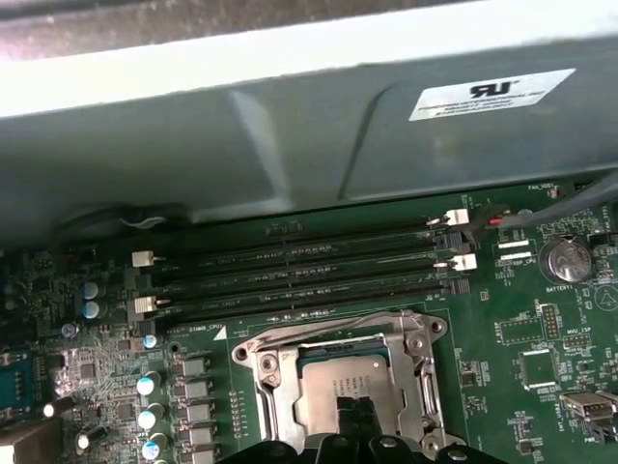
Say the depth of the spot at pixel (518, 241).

187 millimeters.

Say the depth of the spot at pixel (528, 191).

189 millimeters.

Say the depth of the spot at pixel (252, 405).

180 millimeters.

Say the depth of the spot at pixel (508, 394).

180 millimeters.

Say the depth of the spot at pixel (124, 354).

183 millimeters.

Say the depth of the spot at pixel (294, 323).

184 millimeters.

